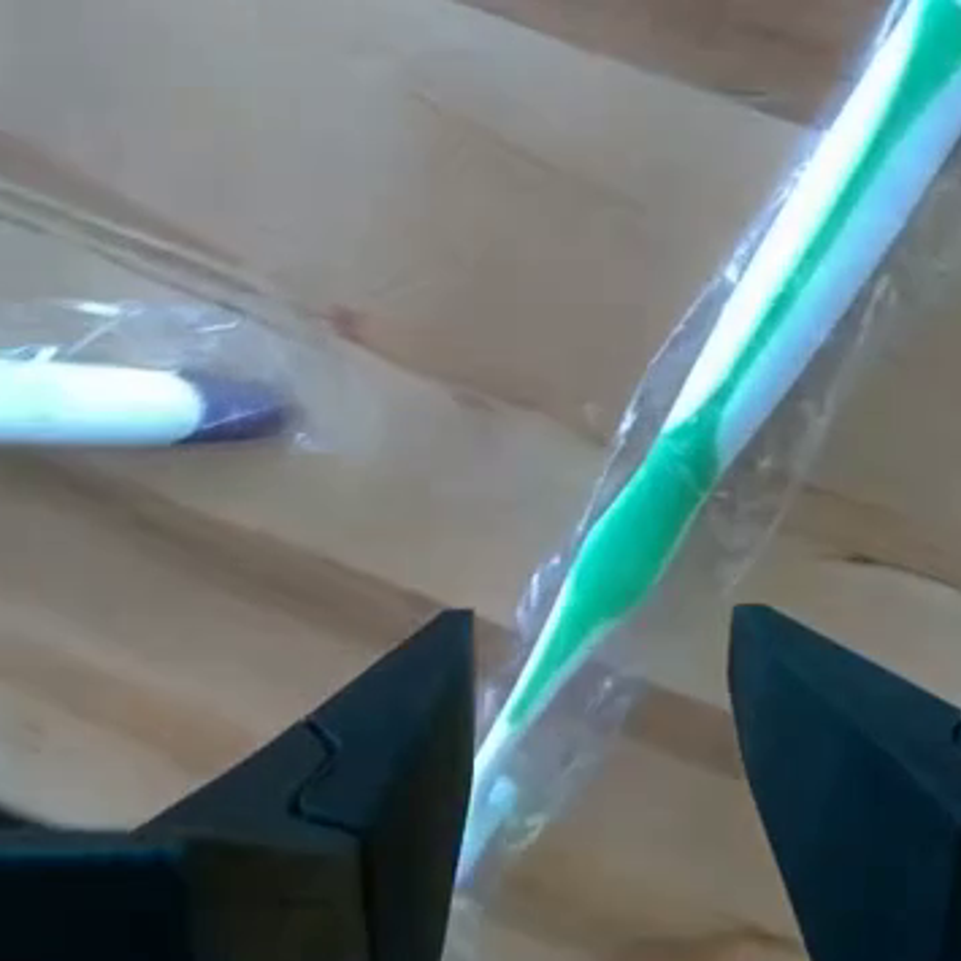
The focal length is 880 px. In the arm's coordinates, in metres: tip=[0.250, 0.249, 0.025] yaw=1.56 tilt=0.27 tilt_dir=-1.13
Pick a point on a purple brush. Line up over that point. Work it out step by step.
Purple brush: at (31, 401)
Spot straight below the gripper: (636, 570)
Gap right in the picture ≈ -0.098 m
Gap up in the picture ≈ 0.015 m
Picture right, in the arm's axes = (cos(yaw), sin(yaw)) = (cos(1.56), sin(1.56)) = (0.011, 1.000)
Picture up, in the arm's axes = (-sin(yaw), cos(yaw)) = (-1.000, 0.011)
Move = gap right × picture right + gap up × picture up = -0.098 × (0.011, 1.000) + 0.015 × (-1.000, 0.011) = (-0.016, -0.098) m
New position = tip + move = (0.250, 0.249) + (-0.016, -0.098) = (0.234, 0.151) m
Distance to move = √((-0.016)² + (-0.098)²) = 0.099 m
Lined up to begin with (within 0.02 m)? 0.099 ≥ 0.02, so no
